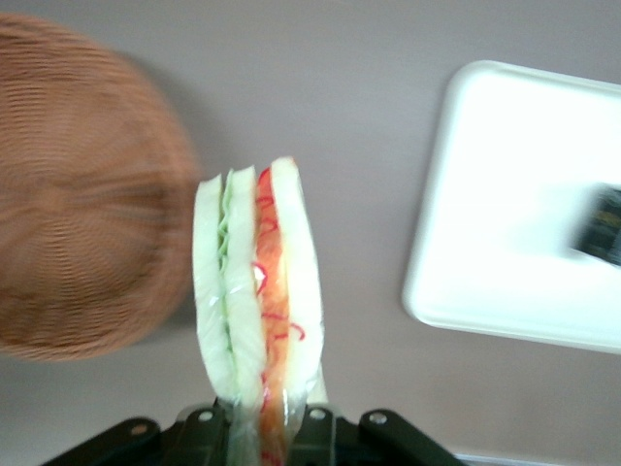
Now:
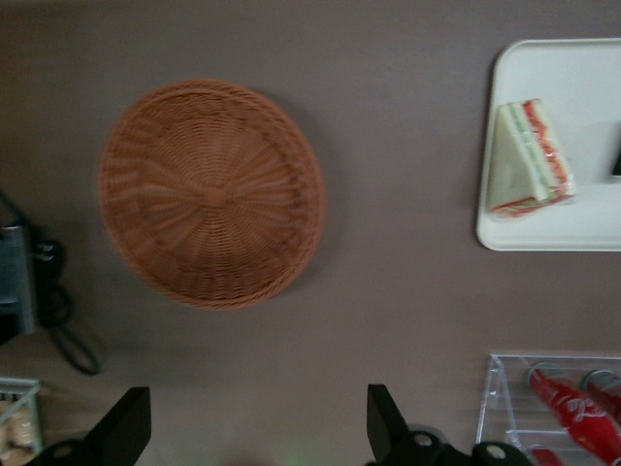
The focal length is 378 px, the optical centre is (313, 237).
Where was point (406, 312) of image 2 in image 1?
hidden
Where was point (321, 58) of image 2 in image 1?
[226, 33]
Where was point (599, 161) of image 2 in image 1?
[559, 229]
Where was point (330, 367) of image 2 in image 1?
hidden
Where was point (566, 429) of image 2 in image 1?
out of view
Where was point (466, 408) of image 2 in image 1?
out of view
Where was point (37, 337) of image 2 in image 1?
out of view
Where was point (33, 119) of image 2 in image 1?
out of view
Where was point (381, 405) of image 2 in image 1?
on the gripper
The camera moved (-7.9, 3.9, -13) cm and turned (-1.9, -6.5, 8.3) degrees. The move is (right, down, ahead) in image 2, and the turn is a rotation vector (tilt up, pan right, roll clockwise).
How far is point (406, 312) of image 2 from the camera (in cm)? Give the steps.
Same point in image 1: hidden, so can't triangulate
Depth ≈ 56.5 cm
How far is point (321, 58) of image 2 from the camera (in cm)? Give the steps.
Same point in image 1: (226, 33)
Lens distortion: small
Without the rotation = (226, 33) rotated by (1.9, 6.5, -8.3) degrees = (240, 33)
Shift in x = 240 − 321 = -81 px
Pixels from centre = 240 − 313 = -73 px
Depth = (focal length × move right − pixels from centre × move ahead) / shift = (378 × (-7.9) − (-73) × (-13)) / (-81) = (-2986.2 − 949) / (-81) = -3935.2 / (-81) = 48.6 cm
